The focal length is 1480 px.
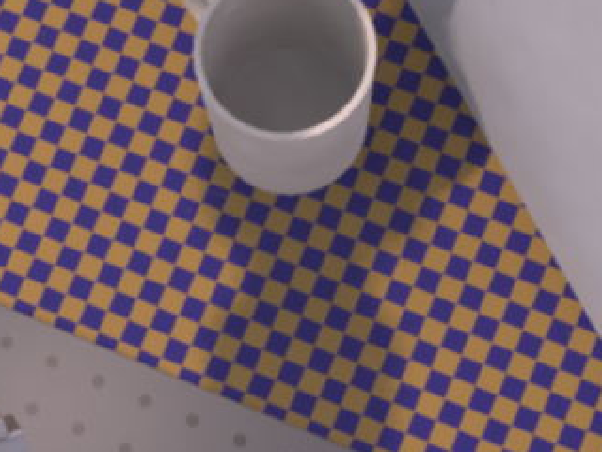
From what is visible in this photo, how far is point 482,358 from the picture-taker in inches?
26.91

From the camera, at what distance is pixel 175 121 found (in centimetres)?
70.3

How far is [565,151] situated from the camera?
0.579 m

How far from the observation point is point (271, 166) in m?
0.636

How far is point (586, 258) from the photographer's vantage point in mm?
633
